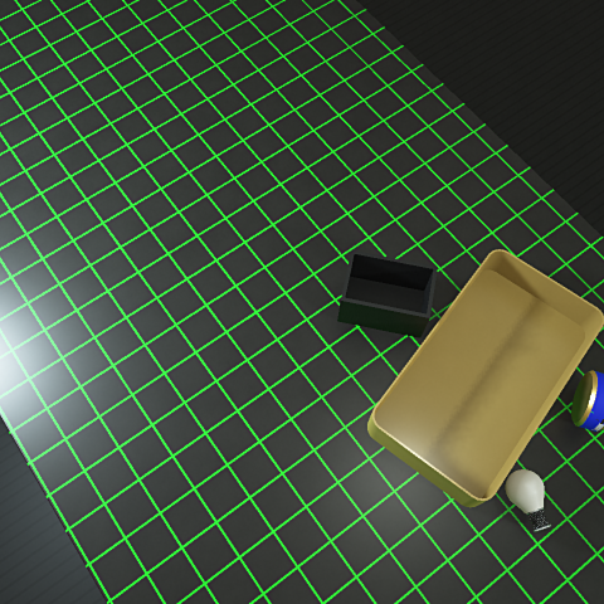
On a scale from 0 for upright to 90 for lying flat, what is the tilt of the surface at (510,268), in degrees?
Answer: approx. 0 deg
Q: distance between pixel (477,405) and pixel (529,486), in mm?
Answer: approx. 144 millimeters
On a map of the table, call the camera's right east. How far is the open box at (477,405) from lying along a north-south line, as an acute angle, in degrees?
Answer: approx. 36 deg
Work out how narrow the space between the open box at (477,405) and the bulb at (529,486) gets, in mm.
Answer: approx. 9 millimeters
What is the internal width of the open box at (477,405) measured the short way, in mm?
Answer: approx. 192 millimeters
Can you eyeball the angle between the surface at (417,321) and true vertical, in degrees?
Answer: approx. 2 deg
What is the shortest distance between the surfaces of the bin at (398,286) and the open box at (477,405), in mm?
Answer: approx. 12 millimeters
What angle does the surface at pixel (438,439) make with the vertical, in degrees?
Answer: approx. 90 deg
